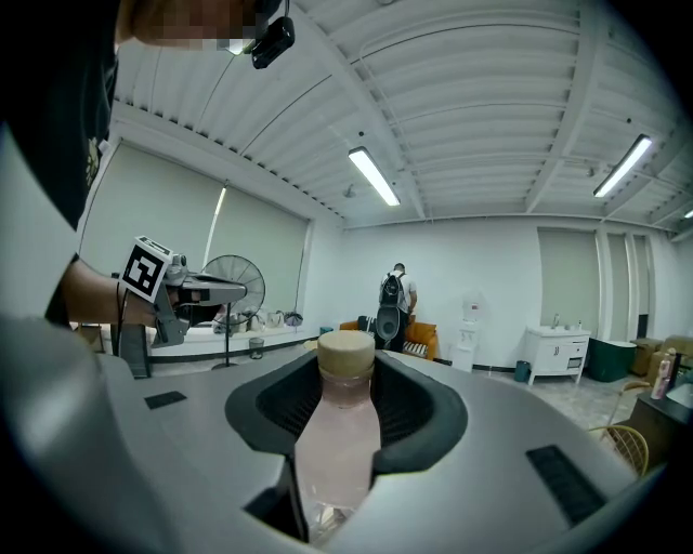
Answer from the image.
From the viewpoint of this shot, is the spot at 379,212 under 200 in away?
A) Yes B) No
A
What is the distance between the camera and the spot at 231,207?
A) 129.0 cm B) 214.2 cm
B
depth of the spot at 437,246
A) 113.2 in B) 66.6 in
A
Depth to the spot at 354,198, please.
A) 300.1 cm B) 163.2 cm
A
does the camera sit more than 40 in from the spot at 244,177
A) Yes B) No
A
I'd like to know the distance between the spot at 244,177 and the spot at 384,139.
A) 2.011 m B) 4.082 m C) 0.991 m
A
